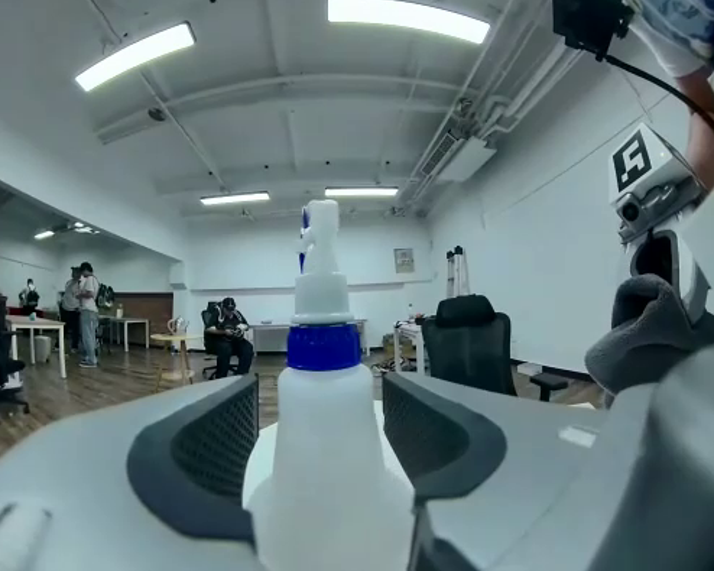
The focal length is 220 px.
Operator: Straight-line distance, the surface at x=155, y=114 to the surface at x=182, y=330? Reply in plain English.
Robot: They're about 7.4 feet apart.
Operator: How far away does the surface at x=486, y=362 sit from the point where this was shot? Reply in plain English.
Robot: It's roughly 3.5 feet from the lens.
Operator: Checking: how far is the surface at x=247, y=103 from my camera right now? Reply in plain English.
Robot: The surface at x=247, y=103 sits about 5.8 feet away.
